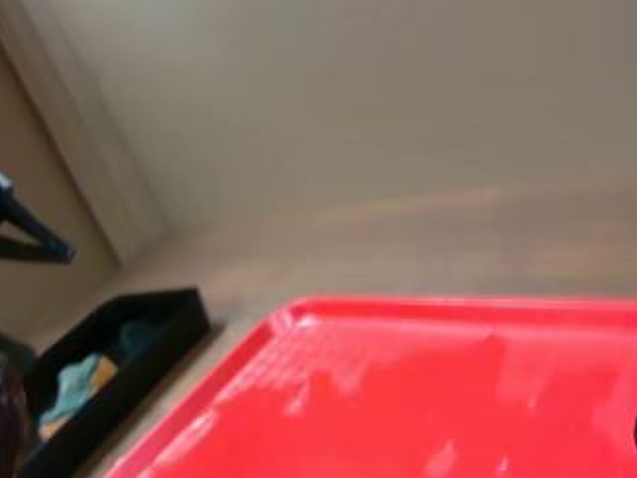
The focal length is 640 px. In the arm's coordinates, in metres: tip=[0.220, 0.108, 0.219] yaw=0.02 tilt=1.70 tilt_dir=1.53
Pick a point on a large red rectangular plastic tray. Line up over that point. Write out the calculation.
Large red rectangular plastic tray: at (441, 408)
Where the gripper would land: below the picture
Gap right in the picture ≈ -0.022 m
Gap up in the picture ≈ 0.278 m
Picture right, in the arm's axes = (cos(yaw), sin(yaw)) = (cos(0.02), sin(0.02)) = (1.000, 0.020)
Picture up, in the arm's axes = (-sin(yaw), cos(yaw)) = (-0.020, 1.000)
Move = gap right · picture right + gap up · picture up = -0.022 · (1.000, 0.020) + 0.278 · (-0.020, 1.000) = (-0.028, 0.278) m
Target = tip + move = (0.220, 0.108) + (-0.028, 0.278) = (0.192, 0.386) m
Length of the move = √((-0.028)² + 0.278²) = 0.279 m
Lined up to begin with (within 0.02 m)? 0.279 ≥ 0.02, so no
